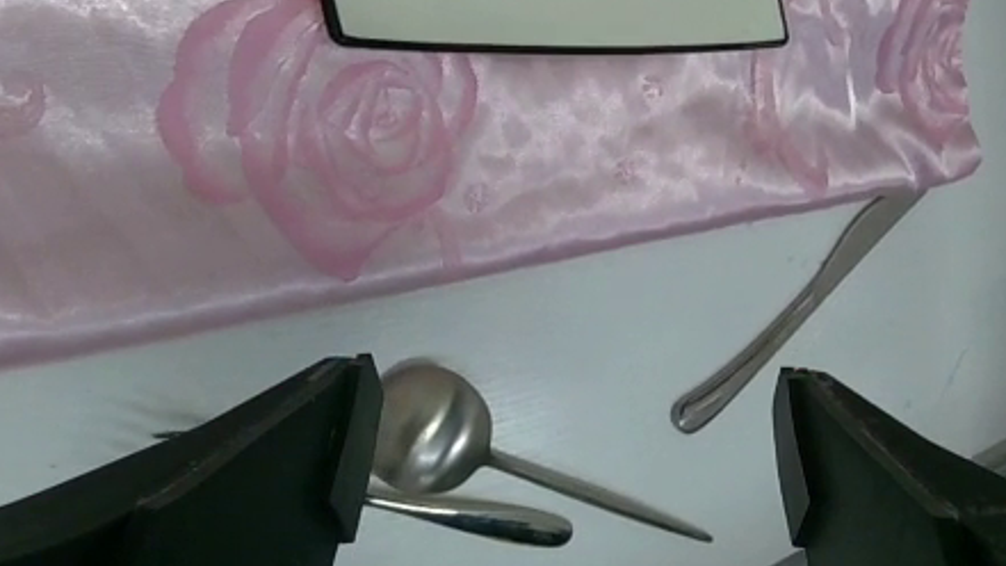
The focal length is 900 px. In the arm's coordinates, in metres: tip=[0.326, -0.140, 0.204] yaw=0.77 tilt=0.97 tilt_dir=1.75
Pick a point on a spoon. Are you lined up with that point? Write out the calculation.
Spoon: at (432, 425)
Going straight down, the gripper lands at: (246, 279)
Error right in the image ≈ 0.069 m
Error up in the image ≈ -0.063 m
Image right, in the arm's axes = (cos(yaw), sin(yaw)) = (cos(0.77), sin(0.77)) = (0.718, 0.696)
Image up, in the arm's axes = (-sin(yaw), cos(yaw)) = (-0.696, 0.718)
Move = error right × image right + error up × image up = 0.069 × (0.718, 0.696) + (-0.063) × (-0.696, 0.718) = (0.093, 0.003) m
Target = tip + move = (0.326, -0.140) + (0.093, 0.003) = (0.419, -0.137) m
Distance to move = √(0.093² + 0.003²) = 0.093 m
Lined up (within 0.02 m)? 0.093 ≥ 0.02, so no
